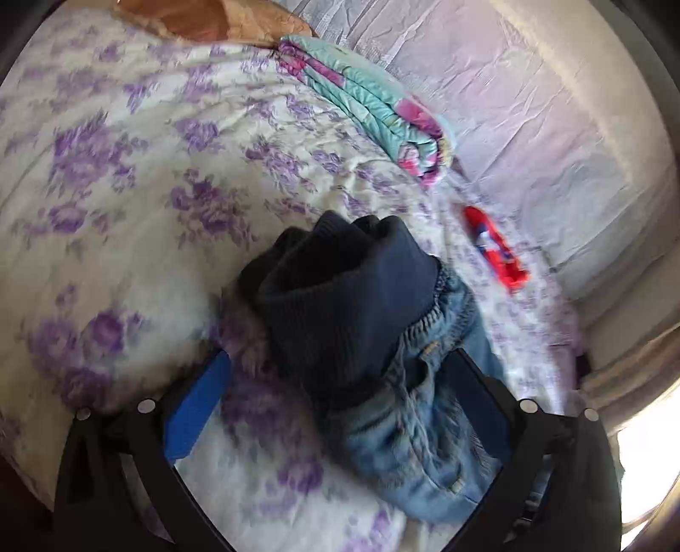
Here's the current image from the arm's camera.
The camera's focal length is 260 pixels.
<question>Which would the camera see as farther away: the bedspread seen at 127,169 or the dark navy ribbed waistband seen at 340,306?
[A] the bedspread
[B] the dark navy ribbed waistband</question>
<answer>[A] the bedspread</answer>
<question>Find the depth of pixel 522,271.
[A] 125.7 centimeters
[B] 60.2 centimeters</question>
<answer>[B] 60.2 centimeters</answer>
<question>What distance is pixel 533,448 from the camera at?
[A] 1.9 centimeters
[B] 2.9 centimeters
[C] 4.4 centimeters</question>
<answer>[C] 4.4 centimeters</answer>
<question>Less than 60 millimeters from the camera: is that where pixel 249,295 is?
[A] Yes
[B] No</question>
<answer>[B] No</answer>
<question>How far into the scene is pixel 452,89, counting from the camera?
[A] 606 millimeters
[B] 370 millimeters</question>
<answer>[A] 606 millimeters</answer>
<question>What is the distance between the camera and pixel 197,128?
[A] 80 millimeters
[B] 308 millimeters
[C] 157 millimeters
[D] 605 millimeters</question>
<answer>[C] 157 millimeters</answer>
